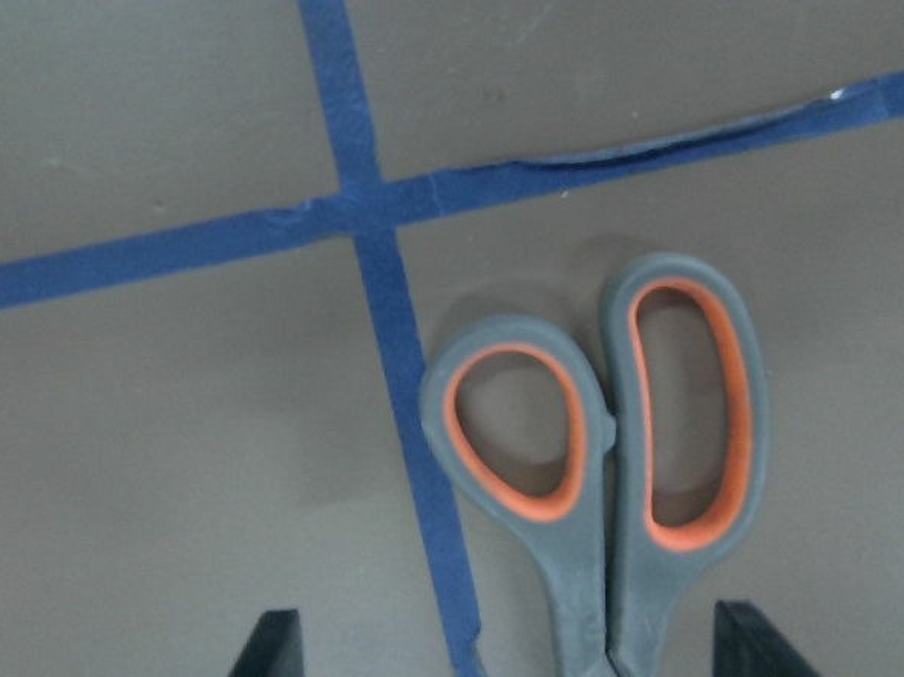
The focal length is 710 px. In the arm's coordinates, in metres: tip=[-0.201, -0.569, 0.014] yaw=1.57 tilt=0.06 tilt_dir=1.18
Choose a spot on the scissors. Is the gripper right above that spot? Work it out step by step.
Scissors: at (616, 588)
Spot straight below the gripper: (495, 594)
Error right in the image ≈ 0.028 m
Error up in the image ≈ 0.004 m
Image right, in the arm's axes = (cos(yaw), sin(yaw)) = (cos(1.57), sin(1.57)) = (0.001, 1.000)
Image up, in the arm's axes = (-sin(yaw), cos(yaw)) = (-1.000, 0.001)
Move = error right × image right + error up × image up = 0.028 × (0.001, 1.000) + 0.004 × (-1.000, 0.001) = (-0.004, 0.028) m
New position = tip + move = (-0.201, -0.569) + (-0.004, 0.028) = (-0.205, -0.541) m
Distance to move = √((-0.004)² + 0.028²) = 0.028 m
Lined up (within 0.02 m)? 0.028 ≥ 0.02, so no
